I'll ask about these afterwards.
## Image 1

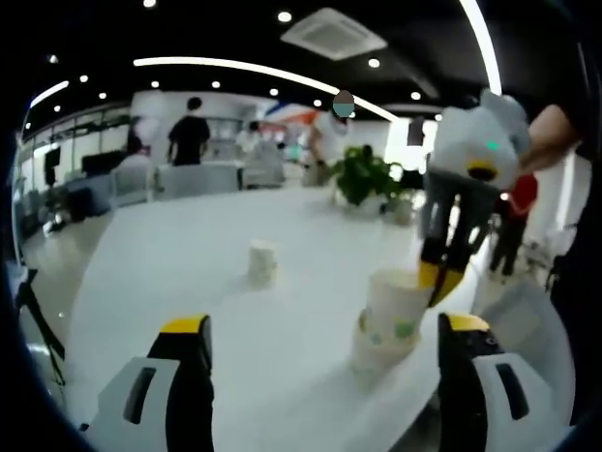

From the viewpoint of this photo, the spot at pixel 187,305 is 317 millimetres away.
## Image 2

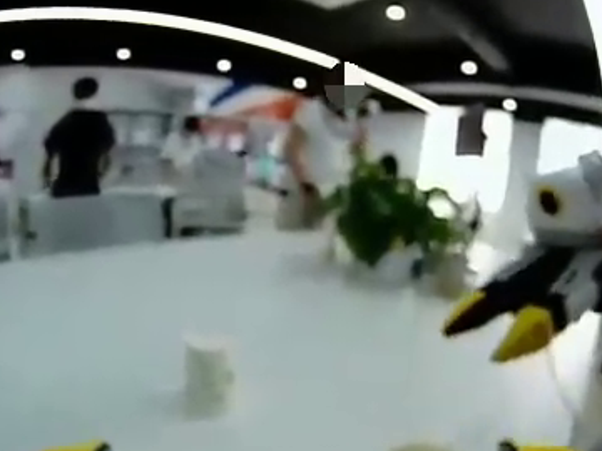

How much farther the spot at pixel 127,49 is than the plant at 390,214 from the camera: 3449 millimetres.
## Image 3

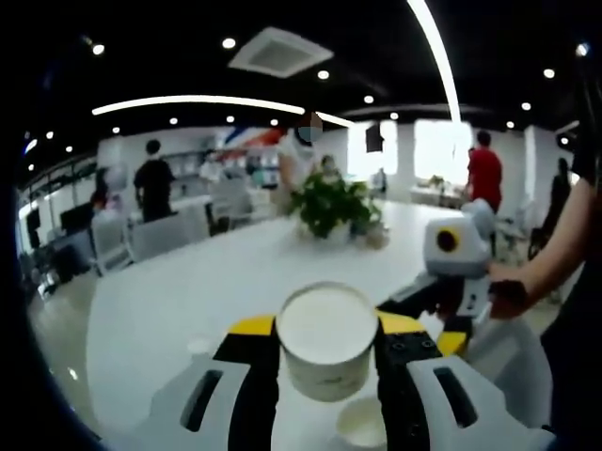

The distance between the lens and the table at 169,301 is 484 millimetres.
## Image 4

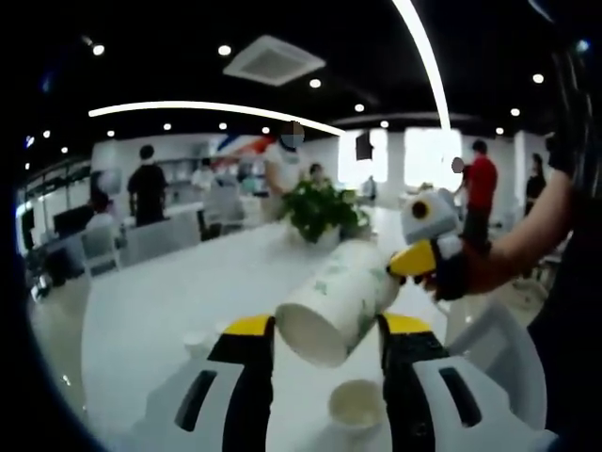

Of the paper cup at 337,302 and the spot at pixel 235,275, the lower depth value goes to the paper cup at 337,302.
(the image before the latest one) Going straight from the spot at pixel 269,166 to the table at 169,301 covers 5549 millimetres.
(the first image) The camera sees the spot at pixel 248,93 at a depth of 4421 millimetres.
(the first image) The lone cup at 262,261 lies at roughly 385 millimetres from the camera.
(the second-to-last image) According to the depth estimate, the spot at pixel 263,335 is 90 millimetres from the camera.
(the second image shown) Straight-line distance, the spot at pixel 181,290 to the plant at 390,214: 503 millimetres.
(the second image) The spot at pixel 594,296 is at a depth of 206 millimetres.
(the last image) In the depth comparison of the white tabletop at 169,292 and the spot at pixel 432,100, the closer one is the white tabletop at 169,292.
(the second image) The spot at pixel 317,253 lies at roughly 1208 millimetres from the camera.
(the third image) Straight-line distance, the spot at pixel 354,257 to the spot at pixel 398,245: 252 millimetres.
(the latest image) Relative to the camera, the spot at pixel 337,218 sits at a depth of 850 millimetres.
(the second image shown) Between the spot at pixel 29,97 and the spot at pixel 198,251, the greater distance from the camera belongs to the spot at pixel 29,97.
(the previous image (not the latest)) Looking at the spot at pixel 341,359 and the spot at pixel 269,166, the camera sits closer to the spot at pixel 341,359.
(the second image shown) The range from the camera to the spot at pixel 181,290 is 743 millimetres.
